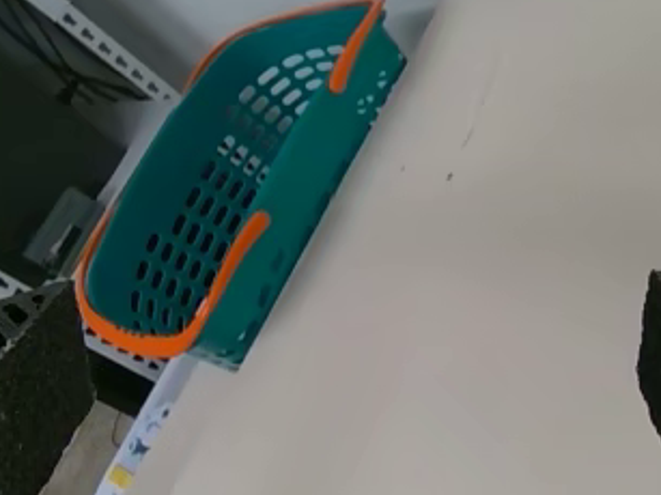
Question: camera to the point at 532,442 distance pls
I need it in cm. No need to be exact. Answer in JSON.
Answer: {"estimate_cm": 47}

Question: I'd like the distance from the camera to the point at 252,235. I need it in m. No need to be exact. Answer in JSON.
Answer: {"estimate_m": 0.70}

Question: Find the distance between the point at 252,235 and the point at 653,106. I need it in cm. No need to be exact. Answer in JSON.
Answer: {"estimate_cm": 33}

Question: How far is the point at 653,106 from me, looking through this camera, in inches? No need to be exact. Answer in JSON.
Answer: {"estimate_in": 21}

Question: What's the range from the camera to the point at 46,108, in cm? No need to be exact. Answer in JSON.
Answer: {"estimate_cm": 131}

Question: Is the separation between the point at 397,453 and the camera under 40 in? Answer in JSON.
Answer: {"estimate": true}

